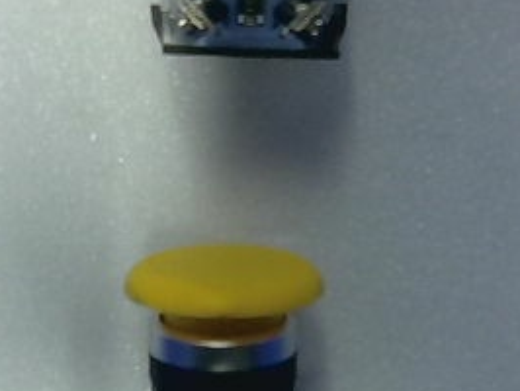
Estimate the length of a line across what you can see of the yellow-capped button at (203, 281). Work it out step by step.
Physical span ~ 4.1 cm
Edge pixels: (126, 281), (321, 281)
Span in the image = 321 - 126 = 195 px
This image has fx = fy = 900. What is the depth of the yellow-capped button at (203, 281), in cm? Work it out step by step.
Depth = focal length * physical span / span in the image = 900 * 4.1 / 195 = 18.9 cm
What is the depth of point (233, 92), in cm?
20.4
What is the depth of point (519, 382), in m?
0.214
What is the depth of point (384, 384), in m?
0.213
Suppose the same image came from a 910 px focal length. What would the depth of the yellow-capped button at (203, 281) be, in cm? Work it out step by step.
Depth = focal length * physical span / span in the image = 910 * 4.1 / 195 = 19.1 cm
